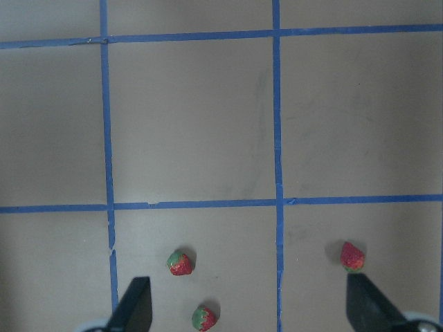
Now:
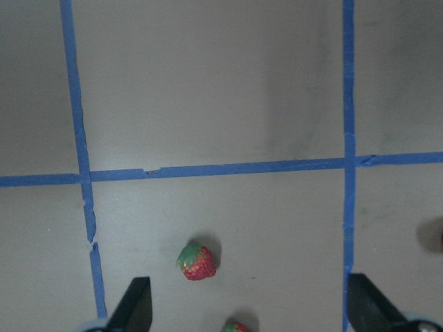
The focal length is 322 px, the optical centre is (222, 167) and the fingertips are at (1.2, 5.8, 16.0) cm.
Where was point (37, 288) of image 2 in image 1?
[72, 280]
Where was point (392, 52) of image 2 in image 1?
[304, 135]
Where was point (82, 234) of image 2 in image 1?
[105, 243]
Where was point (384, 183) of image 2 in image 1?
[302, 216]
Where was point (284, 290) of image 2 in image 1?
[237, 286]
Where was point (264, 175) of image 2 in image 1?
[224, 208]
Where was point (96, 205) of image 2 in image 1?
[116, 225]
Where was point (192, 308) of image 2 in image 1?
[175, 297]
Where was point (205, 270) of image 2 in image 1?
[185, 269]
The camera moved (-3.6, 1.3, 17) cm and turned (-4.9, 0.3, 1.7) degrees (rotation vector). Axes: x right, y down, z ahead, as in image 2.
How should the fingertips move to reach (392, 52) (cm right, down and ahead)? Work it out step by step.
In image 1: (304, 135)
Lens distortion: small
With the camera's turn undone = (304, 135) rotated by (4.9, -0.3, -1.7) degrees = (302, 105)
Shift in x = 302 − 392 = -90 px
Pixels from centre = 302 − 222 = 80 px
Depth = (focal length × move right − pixels from centre × move ahead) / shift = (322 × (-3.6) − 80 × 17) / (-90) = (-1159.2 − 1360) / (-90) = -2519.2 / (-90) = 28.0 cm
Right of the camera = (x − centre x) × depth / focal length = (392 − 222) × 28.0 / 322 = 14.8 cm
Down from the camera = (y − centre y) × depth / focal length = (52 − 167) × 28.0 / 322 = -10.0 cm
From the fingertips = (right, down, depth) − fingertips = (14.8, -10.0, 28.0) − (1.2, 5.8, 16.0) = (13.6, -15.8, 12.0) cm
If I closed now, would that point be between the fingertips? no
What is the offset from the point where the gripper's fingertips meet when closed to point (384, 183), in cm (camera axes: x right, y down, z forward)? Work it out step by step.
In image 1: (302, 216)
Lens distortion: small
With the camera's turn undone = (302, 216) rotated by (4.9, -0.3, -1.7) degrees = (301, 186)
Shift in x = 301 − 384 = -83 px
Pixels from centre = 301 − 222 = 79 px
Depth = (focal length × move right − pixels from centre × move ahead) / shift = (322 × (-3.6) − 79 × 17) / (-83) = (-1159.2 − 1343) / (-83) = -2502.2 / (-83) = 30.1 cm
Right of the camera = (x − centre x) × depth / focal length = (384 − 222) × 30.1 / 322 = 15.1 cm
Down from the camera = (y − centre y) × depth / focal length = (183 − 167) × 30.1 / 322 = 1.5 cm
From the fingertips = (right, down, depth) − fingertips = (15.1, 1.5, 30.1) − (1.2, 5.8, 16.0) = (13.9, -4.3, 14.1) cm
If I closed now, would that point be between the fingertips? no
